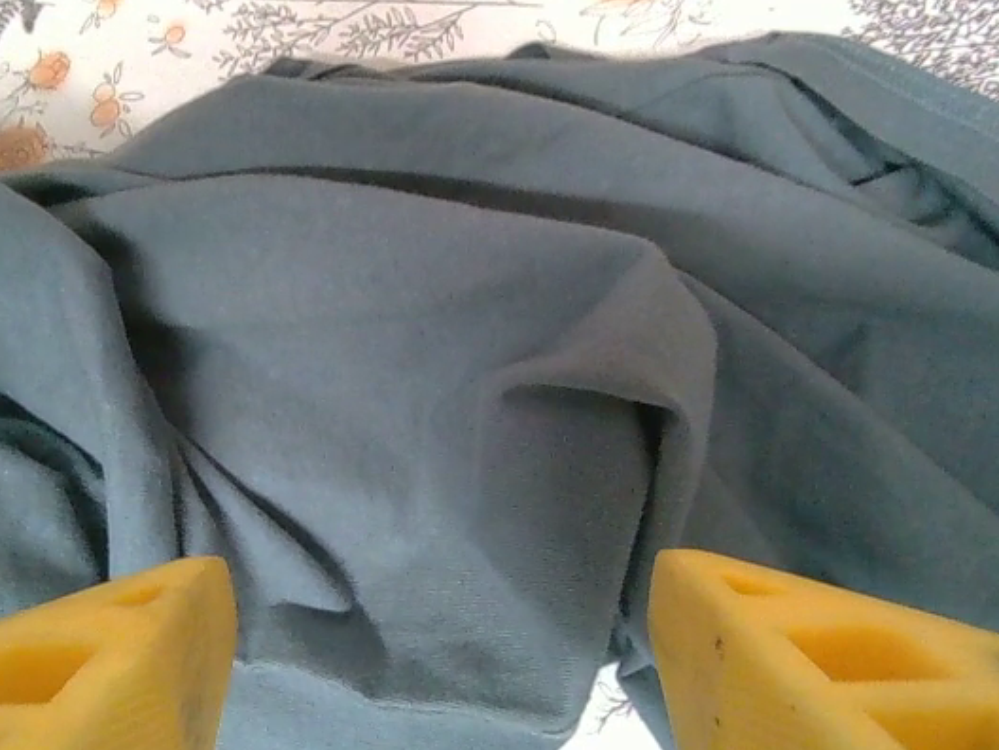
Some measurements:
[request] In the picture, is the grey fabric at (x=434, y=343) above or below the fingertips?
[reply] Above.
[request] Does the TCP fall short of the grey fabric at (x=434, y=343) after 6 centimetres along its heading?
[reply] Yes.
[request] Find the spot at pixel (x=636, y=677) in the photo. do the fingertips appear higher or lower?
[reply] Higher.
